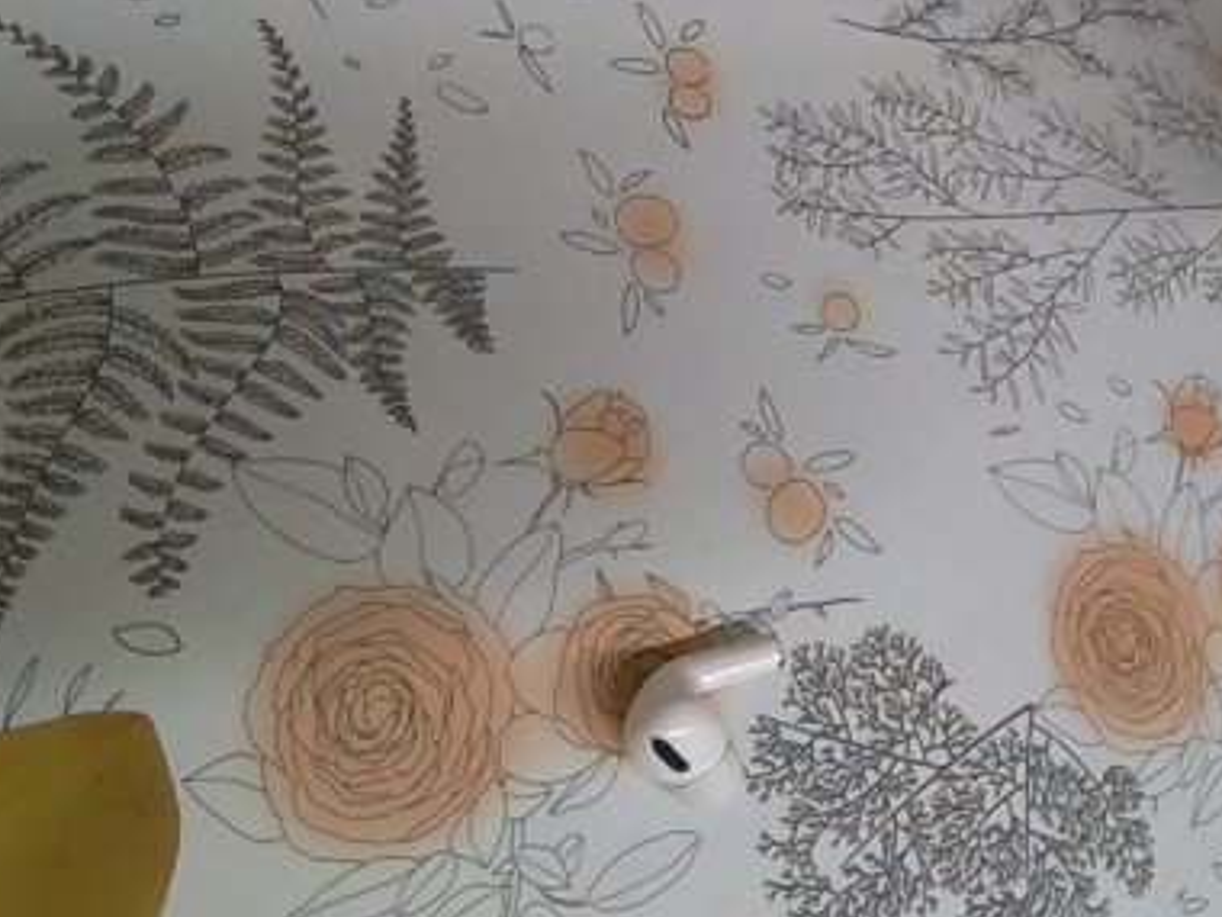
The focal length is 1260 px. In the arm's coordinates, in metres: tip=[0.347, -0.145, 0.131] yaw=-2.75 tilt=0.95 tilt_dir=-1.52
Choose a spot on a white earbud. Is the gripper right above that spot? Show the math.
White earbud: pixel (680, 744)
Spot straight below the gripper: (438, 815)
Offset right in the image: about 0.033 m
Offset up in the image: about 0.010 m
Image right, in the arm's axes = (cos(yaw), sin(yaw)) = (cos(-2.75), sin(-2.75)) = (-0.924, -0.382)
Image up, in the arm's axes = (-sin(yaw), cos(yaw)) = (0.382, -0.924)
Move = offset right * image right + offset up * image up = 0.033 * (-0.924, -0.382) + 0.010 * (0.382, -0.924) = (-0.027, -0.022) m
New position = tip + move = (0.347, -0.145) + (-0.027, -0.022) = (0.320, -0.167) m
Length of the move = sqrt((-0.027)^2 + (-0.022)^2) = 0.035 m
Lined up (within 0.02 m)? 0.035 >= 0.02, so no
